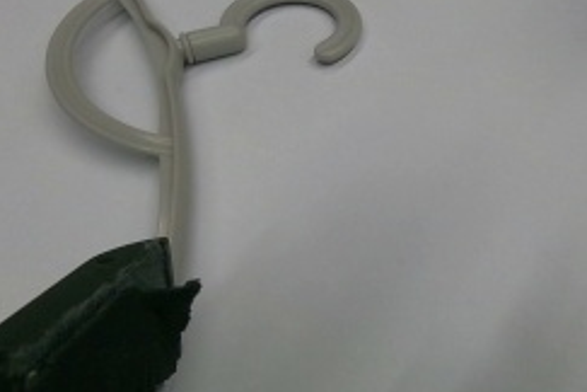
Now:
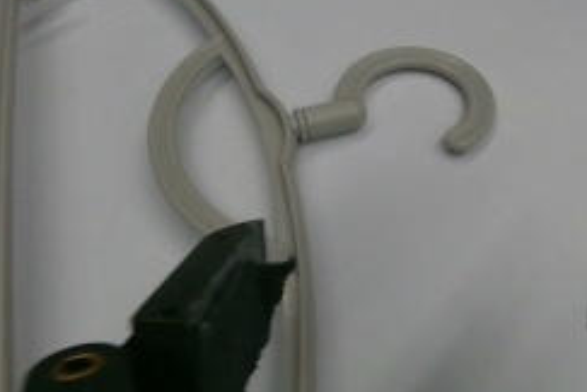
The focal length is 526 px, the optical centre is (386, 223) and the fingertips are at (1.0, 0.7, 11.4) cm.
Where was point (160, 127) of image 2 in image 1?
[58, 56]
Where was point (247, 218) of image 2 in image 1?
[139, 126]
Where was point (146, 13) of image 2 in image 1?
out of view
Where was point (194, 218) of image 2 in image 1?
[93, 126]
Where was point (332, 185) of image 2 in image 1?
[217, 97]
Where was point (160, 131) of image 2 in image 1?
[58, 60]
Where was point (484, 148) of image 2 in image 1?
[352, 58]
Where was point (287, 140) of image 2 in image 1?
[171, 57]
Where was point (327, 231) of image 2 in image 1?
[212, 138]
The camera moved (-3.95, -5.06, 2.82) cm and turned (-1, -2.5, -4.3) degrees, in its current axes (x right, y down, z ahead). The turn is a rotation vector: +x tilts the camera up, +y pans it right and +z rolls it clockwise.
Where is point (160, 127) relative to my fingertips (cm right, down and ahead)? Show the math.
Same point in image 1: (58, 56)
Lens distortion: small
Corrected for the turn = (58, 56) rotated by (1, 2.5, 4.3) degrees = (101, 27)
Shift in y = 27 - 127 = -100 px
Pixels from centre = 27 - 223 = -196 px
Depth = (focal length · move down - pixels from centre · move ahead) / shift = (526 · (-5.06) - (-196) · 2.82) / (-100) = (-2661.56 - (-552.72)) / (-100) = -2108.84 / (-100) = 21.1 cm
Right of the camera = (x - centre x) · depth / focal length = (160 - 386) · 21.1 / 526 = -9.1 cm
Down from the camera = (y - centre y) · depth / focal length = (127 - 223) · 21.1 / 526 = -3.9 cm
From the fingertips = (right, down, depth) - fingertips = (-9.1, -3.9, 21.1) - (1.0, 0.7, 11.4) = (-10.1, -4.6, 9.7) cm
Would the fingertips close on that exact spot? no
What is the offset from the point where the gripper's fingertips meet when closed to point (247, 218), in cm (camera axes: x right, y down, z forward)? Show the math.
Same point in image 1: (139, 126)
Lens distortion: small
Corrected for the turn = (139, 126) rotated by (1, 2.5, 4.3) degrees = (174, 101)
Shift in y = 101 - 218 = -117 px
Pixels from centre = 101 - 223 = -122 px
Depth = (focal length · move down - pixels from centre · move ahead) / shift = (526 · (-5.06) - (-122) · 2.82) / (-117) = (-2661.56 - (-344.04)) / (-117) = -2317.52 / (-117) = 19.8 cm
Right of the camera = (x - centre x) · depth / focal length = (247 - 386) · 19.8 / 526 = -5.2 cm
Down from the camera = (y - centre y) · depth / focal length = (218 - 223) · 19.8 / 526 = -0.2 cm
From the fingertips = (right, down, depth) - fingertips = (-5.2, -0.2, 19.8) - (1.0, 0.7, 11.4) = (-6.2, -0.9, 8.4) cm
Would the fingertips close on that exact spot? no
